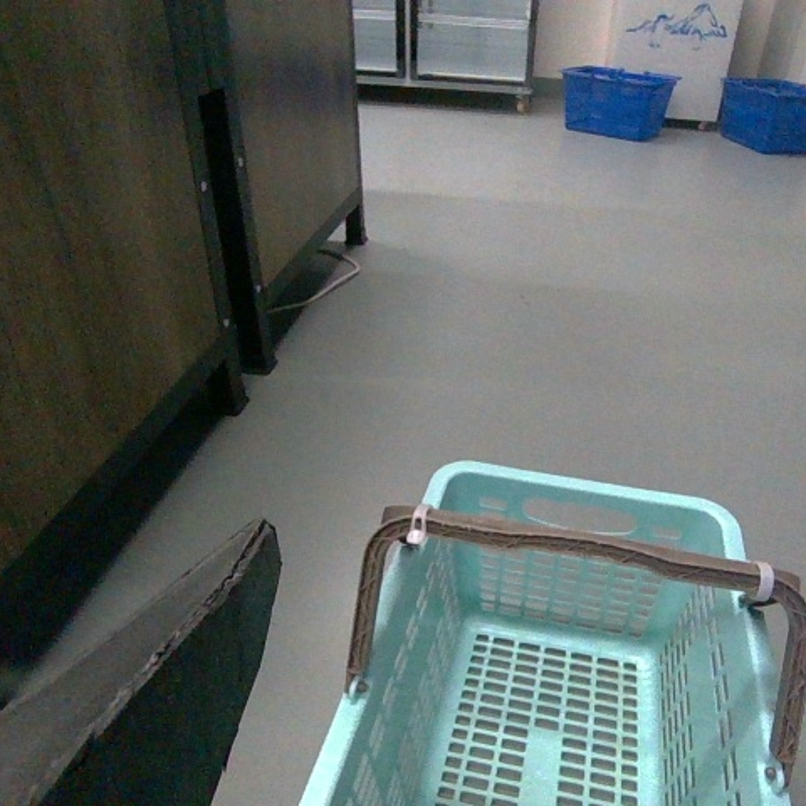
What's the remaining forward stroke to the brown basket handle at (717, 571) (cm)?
20.7
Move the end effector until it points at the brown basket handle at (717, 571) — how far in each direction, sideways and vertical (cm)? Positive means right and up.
12.5, -22.3
